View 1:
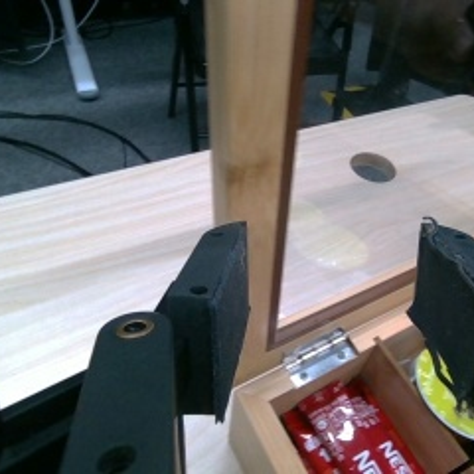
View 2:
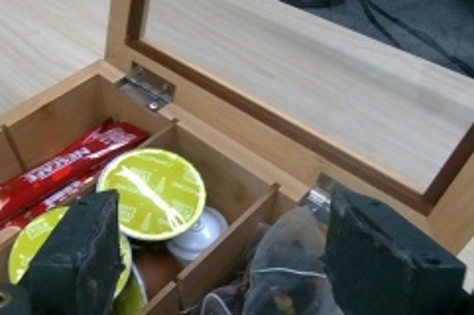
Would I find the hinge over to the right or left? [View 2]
Left

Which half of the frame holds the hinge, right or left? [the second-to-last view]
Right

